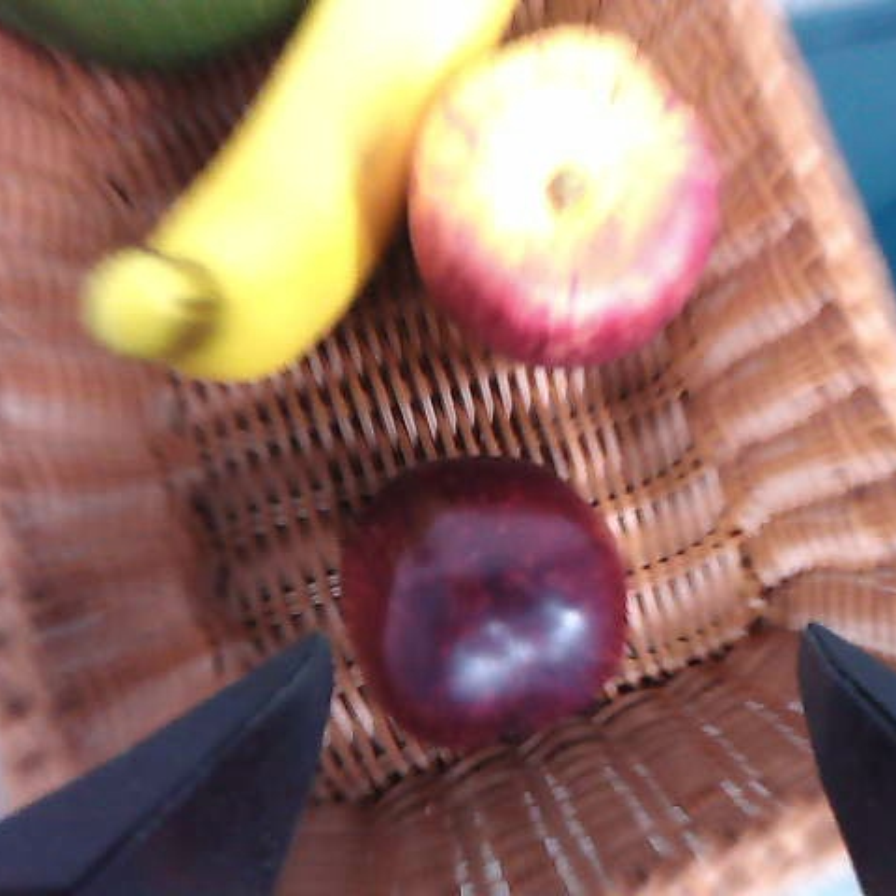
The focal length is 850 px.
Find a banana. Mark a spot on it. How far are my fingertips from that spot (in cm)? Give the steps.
Where the fingertips would meet: at (575, 652), depth ≈ 12.3 cm
Banana: at (284, 187), depth ≈ 17.7 cm
Ahead = object depth − fingertip depth = 17.7 − 12.3 = 5.4 cm
Right of the fingertips ≈ -6.0 cm
Down from the fingertips ≈ -8.4 cm
Distance = √(ahead² + right² + down²) = √(5.4² + (-6.0)² + (-8.4)²) = 11.6 cm
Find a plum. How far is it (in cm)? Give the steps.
Location: (484, 600)
Edges: (349, 640), (617, 551)
Apparent span = √((617 − 349)² + (640 − 551)²) = 282 px
Real span ≈ 5.9 cm
Distance = focal length × real span ÷ apparent span = 850 × 5.9 ÷ 282 = 17.8 cm
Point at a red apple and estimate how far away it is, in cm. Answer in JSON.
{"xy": [566, 195], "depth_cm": 17.5}
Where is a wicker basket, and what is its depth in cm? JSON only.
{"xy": [852, 430], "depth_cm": 19.9}
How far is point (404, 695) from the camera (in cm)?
16.7
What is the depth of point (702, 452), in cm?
23.8
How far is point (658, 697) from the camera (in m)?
0.223
